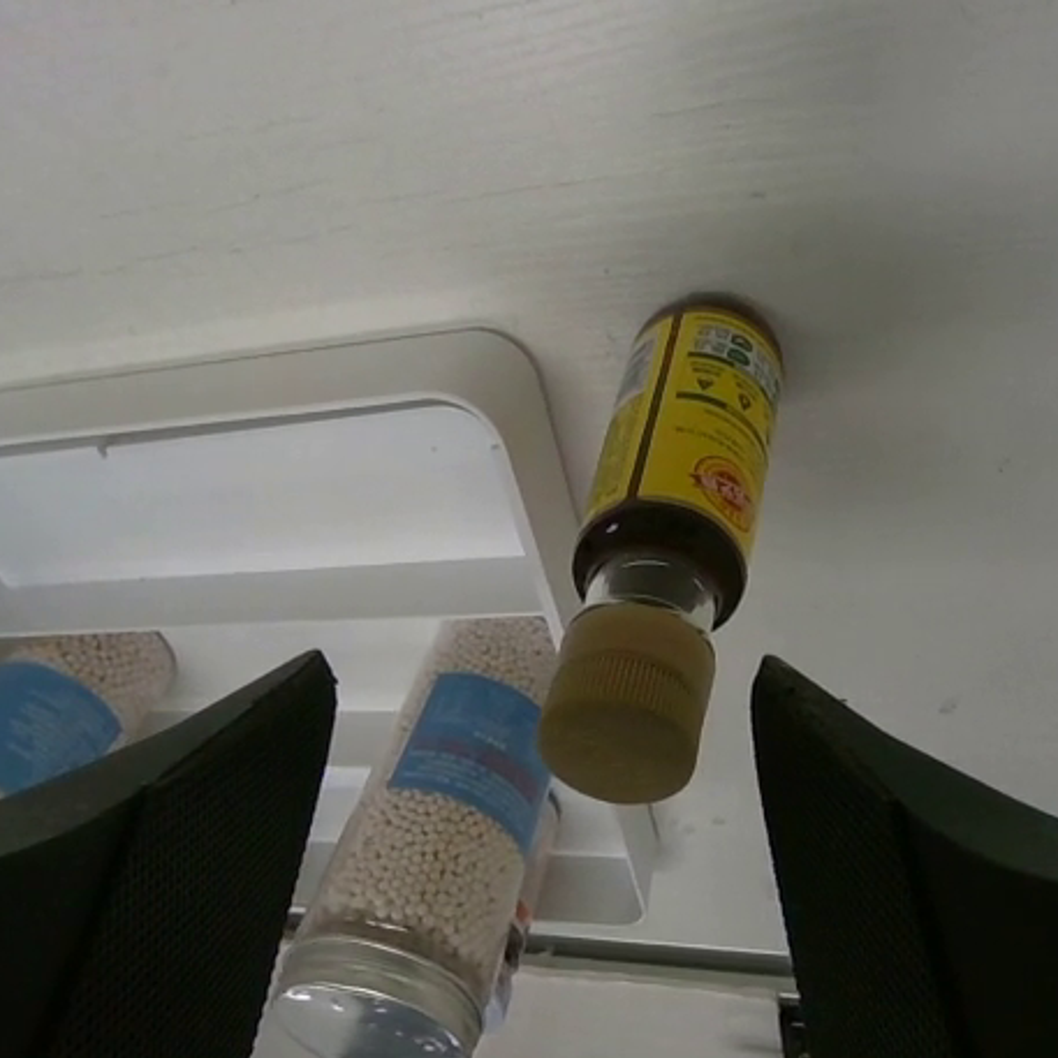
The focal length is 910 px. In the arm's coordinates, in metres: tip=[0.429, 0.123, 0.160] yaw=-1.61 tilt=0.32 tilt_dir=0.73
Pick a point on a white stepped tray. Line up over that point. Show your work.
White stepped tray: pixel (334, 498)
Going straight down, the gripper lands at: (592, 535)
Error right in the picture ≈ -0.117 m
Error up in the picture ≈ -0.076 m (measured parallel to the ground, though from here the point appears above the landing spot)
Picture right, in the arm's axes = (cos(yaw), sin(yaw)) = (cos(-1.61), sin(-1.61)) = (-0.039, -0.999)
Picture up, in the arm's axes = (-sin(yaw), cos(yaw)) = (0.999, -0.039)
Move = error right × picture right + error up × picture up = -0.117 × (-0.039, -0.999) + (-0.076) × (0.999, -0.039) = (-0.071, 0.120) m
Goal = tip + move = (0.429, 0.123) + (-0.071, 0.120) = (0.358, 0.243) m
Distance to move = √((-0.071)² + 0.120²) = 0.139 m
Lined up before moving (within 0.02 m)? 0.139 ≥ 0.02, so no
